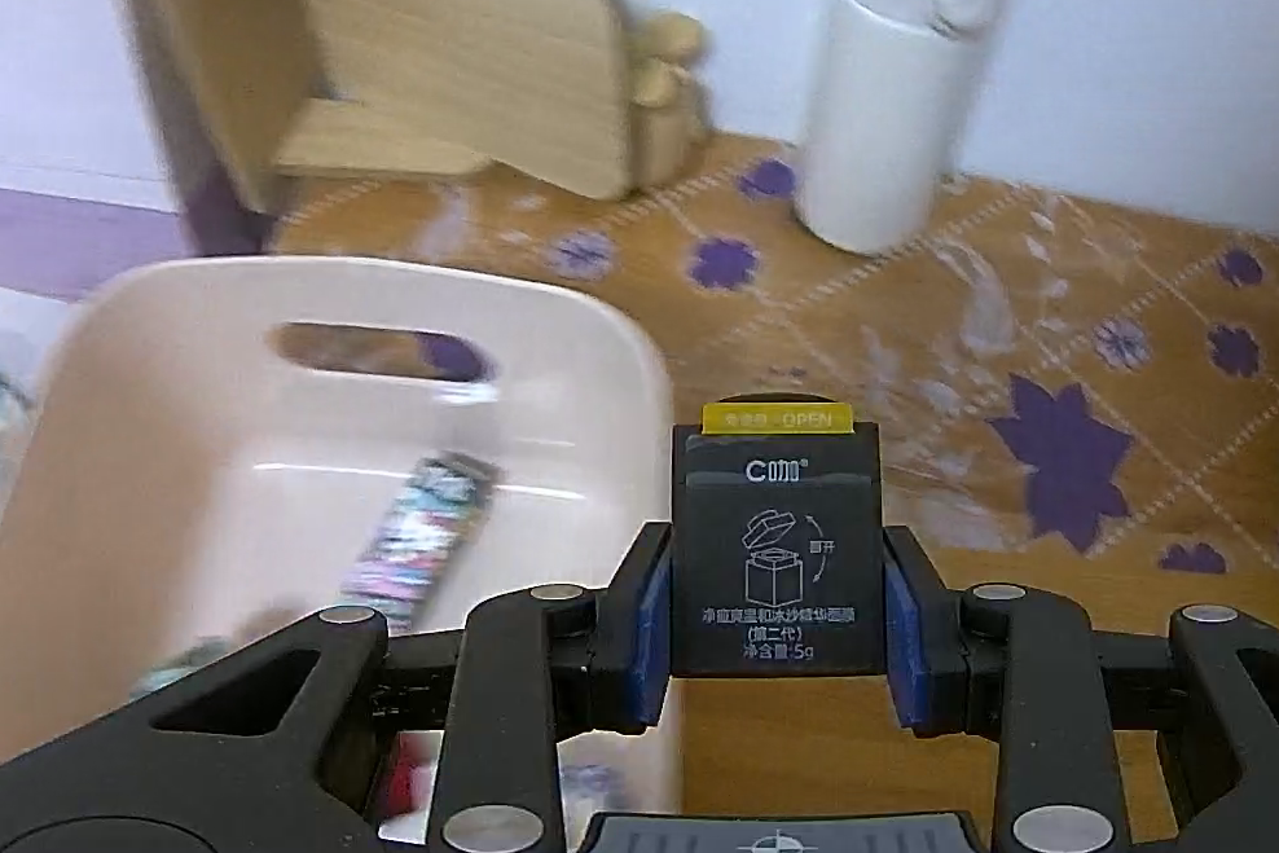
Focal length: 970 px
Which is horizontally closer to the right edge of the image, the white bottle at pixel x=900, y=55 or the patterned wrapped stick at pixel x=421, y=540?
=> The white bottle.
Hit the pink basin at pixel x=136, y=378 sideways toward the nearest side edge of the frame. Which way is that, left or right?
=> Left.
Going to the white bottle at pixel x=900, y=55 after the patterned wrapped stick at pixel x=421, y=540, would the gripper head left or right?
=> Right.
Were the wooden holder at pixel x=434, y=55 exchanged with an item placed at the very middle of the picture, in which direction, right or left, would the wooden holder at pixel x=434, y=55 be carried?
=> Right.
